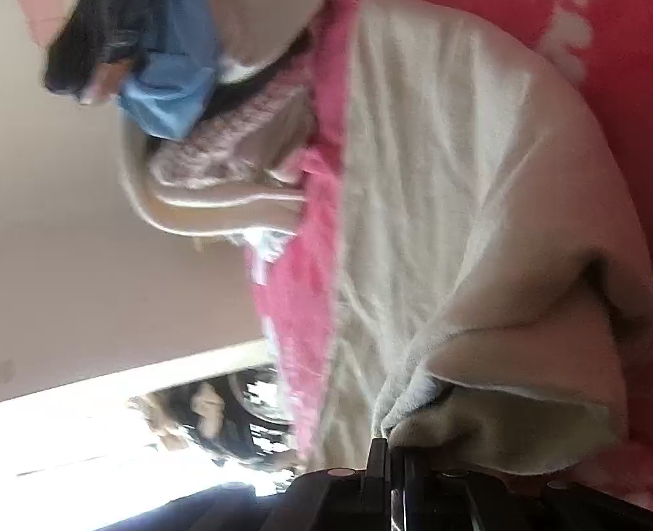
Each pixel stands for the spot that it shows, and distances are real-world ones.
Euclidean distance the spot at pixel (x=16, y=90) to the spot at pixel (x=319, y=127) - 58in
the beige garment at (x=464, y=199) distance from viewpoint - 8in
foreground pick, the spot at pixel (x=223, y=228) vs the spot at pixel (x=337, y=117) - the spot at pixel (x=337, y=117)
the spot at pixel (x=47, y=449) depth (from camera) - 109in
farther-by the spot at pixel (x=16, y=90) vs the spot at pixel (x=319, y=127) - 36in
depth reading for the spot at pixel (x=72, y=496) - 113in
lens-to-spot at pixel (x=77, y=492) distance - 114in
